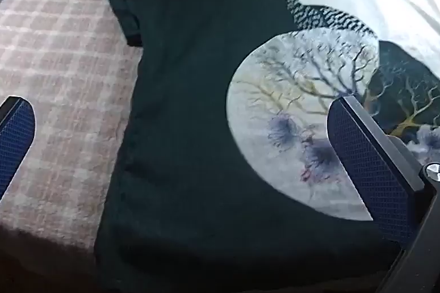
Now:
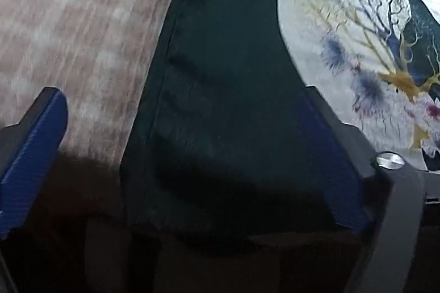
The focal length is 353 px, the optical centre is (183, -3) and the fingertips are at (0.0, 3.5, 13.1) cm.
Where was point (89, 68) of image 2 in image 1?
[68, 182]
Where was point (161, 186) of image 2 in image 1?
[124, 261]
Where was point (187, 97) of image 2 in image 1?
[140, 195]
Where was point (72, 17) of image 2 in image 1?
[54, 145]
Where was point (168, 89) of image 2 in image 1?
[125, 191]
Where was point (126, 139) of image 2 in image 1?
[97, 230]
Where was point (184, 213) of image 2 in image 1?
[146, 280]
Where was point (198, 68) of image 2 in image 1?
[150, 171]
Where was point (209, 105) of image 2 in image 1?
[158, 198]
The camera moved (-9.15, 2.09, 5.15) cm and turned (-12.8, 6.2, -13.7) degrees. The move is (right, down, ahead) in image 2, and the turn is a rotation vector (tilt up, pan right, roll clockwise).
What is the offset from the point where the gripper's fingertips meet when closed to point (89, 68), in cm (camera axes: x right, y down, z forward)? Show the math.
Match in image 1: (68, 182)
Lens distortion: too large to triangulate
Depth by eye ≈ 21.5 cm
Right of the camera ≈ -5.9 cm
Down from the camera ≈ 4.5 cm
Offset = (right, down, depth) − fingertips = (-5.9, 4.5, 21.5) − (0.0, 3.5, 13.1) = (-5.9, 1.0, 8.4) cm
Between the fingers? no
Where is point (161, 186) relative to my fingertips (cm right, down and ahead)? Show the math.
Match in image 1: (124, 261)
Lens distortion: too large to triangulate
Depth by eye ≈ 17.4 cm
Right of the camera ≈ -1.2 cm
Down from the camera ≈ 10.3 cm
Offset = (right, down, depth) − fingertips = (-1.2, 10.3, 17.4) − (0.0, 3.5, 13.1) = (-1.2, 6.8, 4.3) cm
Between the fingers? no
